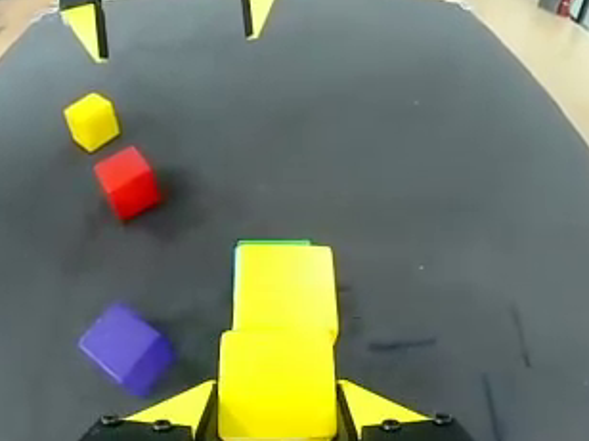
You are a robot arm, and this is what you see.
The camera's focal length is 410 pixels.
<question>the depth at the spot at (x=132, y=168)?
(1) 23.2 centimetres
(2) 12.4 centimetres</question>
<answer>(1)</answer>
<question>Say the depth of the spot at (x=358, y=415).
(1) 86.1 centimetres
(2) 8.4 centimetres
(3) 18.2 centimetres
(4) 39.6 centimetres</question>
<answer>(2)</answer>
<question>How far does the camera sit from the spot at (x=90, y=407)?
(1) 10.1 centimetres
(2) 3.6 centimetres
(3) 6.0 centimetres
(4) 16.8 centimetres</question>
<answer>(4)</answer>
